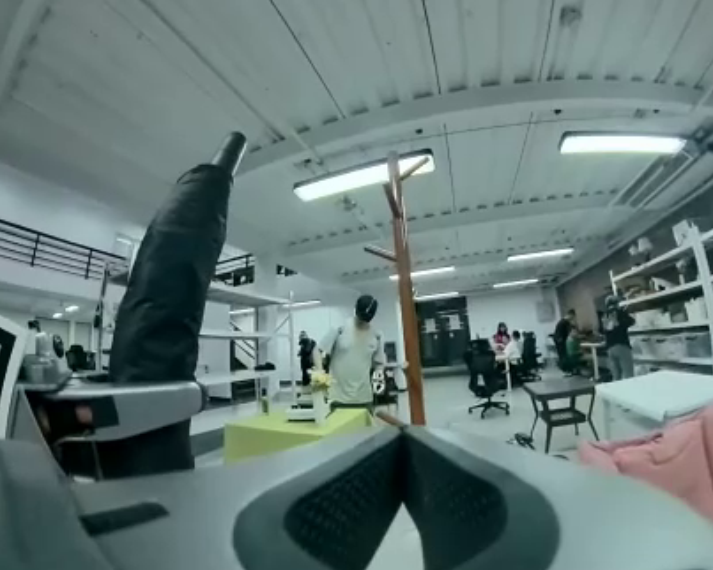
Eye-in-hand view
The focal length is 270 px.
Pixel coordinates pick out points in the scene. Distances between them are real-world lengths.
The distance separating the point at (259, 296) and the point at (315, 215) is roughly 1.18 metres.
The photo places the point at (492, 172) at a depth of 2.38 metres.
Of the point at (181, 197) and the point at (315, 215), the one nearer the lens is the point at (181, 197).
